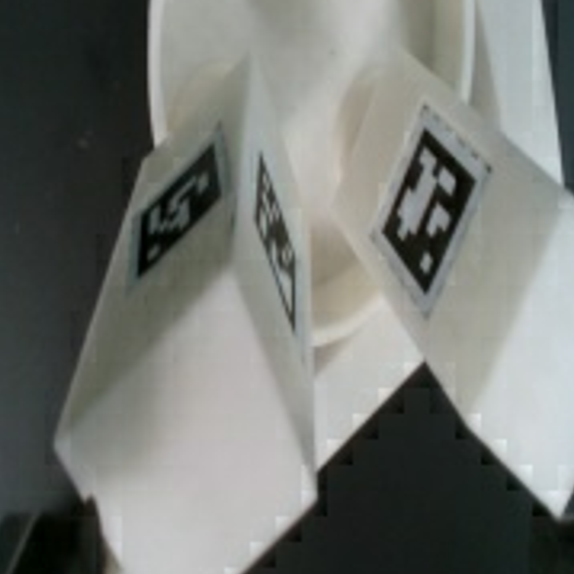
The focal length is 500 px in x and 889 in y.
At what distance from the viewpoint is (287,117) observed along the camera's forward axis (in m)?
0.174

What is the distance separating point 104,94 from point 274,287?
89 mm

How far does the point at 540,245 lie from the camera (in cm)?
11.0

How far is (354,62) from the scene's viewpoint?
0.175 meters

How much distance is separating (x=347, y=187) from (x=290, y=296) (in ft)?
0.159

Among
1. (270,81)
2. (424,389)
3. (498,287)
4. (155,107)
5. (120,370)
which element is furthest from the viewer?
(424,389)

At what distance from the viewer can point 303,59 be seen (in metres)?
0.171

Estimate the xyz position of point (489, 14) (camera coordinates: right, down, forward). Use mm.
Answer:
(64, -49, 162)

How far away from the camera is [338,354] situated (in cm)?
18.0

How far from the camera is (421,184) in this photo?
13.8 centimetres

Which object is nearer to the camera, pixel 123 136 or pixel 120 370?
pixel 120 370

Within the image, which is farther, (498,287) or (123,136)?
(123,136)

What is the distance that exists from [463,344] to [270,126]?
2.31 inches

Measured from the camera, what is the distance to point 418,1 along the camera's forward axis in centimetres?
17.3

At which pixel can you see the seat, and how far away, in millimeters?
(319, 24), 169 millimeters

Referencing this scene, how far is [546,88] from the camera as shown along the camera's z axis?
17.3cm

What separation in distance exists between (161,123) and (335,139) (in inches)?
2.53

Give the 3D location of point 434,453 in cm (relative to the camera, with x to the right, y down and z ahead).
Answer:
(6.8, 4.3, 23.6)
